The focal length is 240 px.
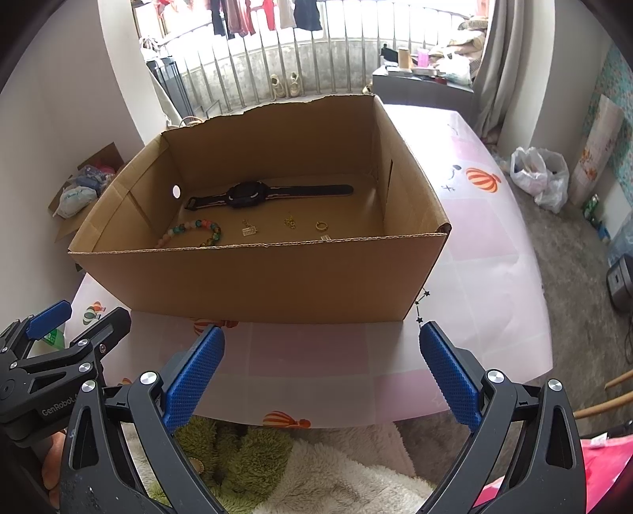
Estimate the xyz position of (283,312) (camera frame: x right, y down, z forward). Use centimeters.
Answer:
(-3.0, 4.0, 18.0)

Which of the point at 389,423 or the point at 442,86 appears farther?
the point at 442,86

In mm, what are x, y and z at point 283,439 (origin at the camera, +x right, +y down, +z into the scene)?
(-31, 139, 151)

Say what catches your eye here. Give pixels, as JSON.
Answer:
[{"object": "gold ring", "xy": [321, 225]}, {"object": "star-link chain", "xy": [419, 320]}]

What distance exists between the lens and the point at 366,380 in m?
0.168

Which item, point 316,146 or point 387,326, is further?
point 316,146

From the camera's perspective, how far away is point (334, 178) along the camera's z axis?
1.016 ft

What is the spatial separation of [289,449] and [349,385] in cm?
7.0

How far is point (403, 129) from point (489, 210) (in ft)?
0.780

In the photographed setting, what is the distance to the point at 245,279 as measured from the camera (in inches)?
5.54

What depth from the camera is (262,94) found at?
1861mm

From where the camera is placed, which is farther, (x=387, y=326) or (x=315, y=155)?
(x=315, y=155)

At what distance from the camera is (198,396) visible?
0.077 meters

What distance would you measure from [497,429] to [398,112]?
568 millimetres

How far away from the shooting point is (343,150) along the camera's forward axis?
0.942ft

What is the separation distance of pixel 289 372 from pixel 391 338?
8.6 cm

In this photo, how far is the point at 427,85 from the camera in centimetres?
91.8

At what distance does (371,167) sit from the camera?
0.992 feet
